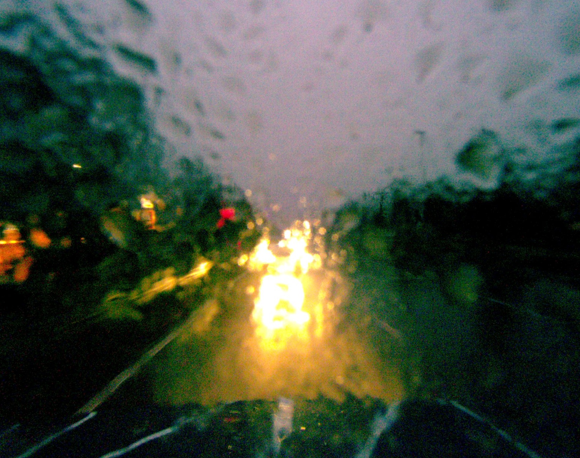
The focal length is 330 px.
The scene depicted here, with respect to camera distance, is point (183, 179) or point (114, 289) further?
point (114, 289)

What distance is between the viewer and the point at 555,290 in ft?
41.7

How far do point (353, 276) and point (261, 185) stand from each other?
25.9 feet

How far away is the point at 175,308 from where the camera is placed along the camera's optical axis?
8.06 metres

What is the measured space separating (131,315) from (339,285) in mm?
6540

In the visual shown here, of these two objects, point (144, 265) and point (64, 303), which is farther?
point (144, 265)

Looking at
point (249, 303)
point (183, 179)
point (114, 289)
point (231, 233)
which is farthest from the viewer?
point (231, 233)

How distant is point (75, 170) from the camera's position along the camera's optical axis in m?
5.22

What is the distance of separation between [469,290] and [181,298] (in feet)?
46.7

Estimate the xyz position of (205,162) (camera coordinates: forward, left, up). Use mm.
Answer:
(20927, 5402, 4244)

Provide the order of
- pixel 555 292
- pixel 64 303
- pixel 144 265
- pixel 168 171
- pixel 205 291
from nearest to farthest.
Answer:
pixel 168 171 < pixel 205 291 < pixel 555 292 < pixel 64 303 < pixel 144 265

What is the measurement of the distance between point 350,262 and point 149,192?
36.3 feet

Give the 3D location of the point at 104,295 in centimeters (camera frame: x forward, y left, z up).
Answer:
(1999, 1147, -415)

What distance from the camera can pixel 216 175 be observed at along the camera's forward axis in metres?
20.7

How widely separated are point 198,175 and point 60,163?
15.7 meters

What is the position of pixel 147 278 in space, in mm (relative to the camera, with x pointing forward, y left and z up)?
(27529, 12093, -4221)

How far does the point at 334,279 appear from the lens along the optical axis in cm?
1186

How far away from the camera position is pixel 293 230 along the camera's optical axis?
52.5 ft

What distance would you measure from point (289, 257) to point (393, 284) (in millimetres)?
6636

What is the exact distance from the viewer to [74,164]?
5.19 metres

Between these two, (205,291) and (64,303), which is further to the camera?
(64,303)

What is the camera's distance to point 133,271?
1196 inches

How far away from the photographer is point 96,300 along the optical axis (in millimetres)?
18882
